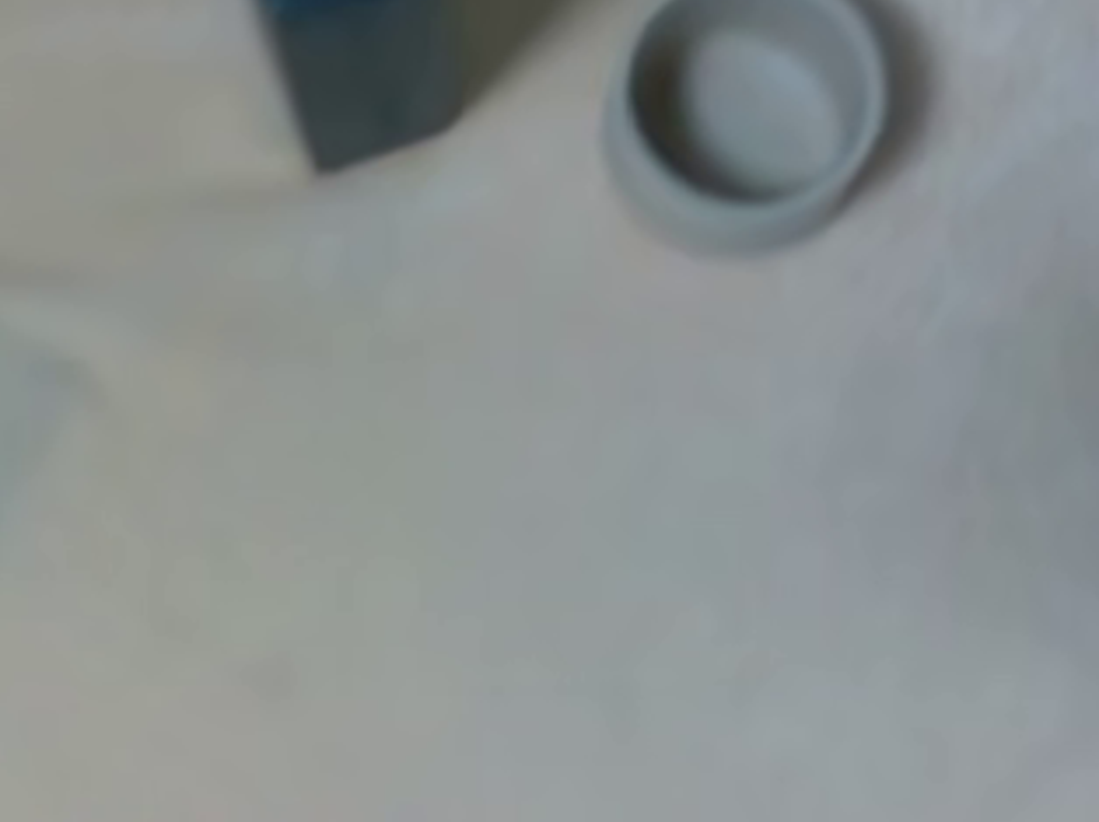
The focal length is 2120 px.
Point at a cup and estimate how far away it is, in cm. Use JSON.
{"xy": [747, 106], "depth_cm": 46.8}
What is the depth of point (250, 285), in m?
0.48
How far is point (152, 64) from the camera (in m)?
0.49
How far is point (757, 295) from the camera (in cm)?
46.4
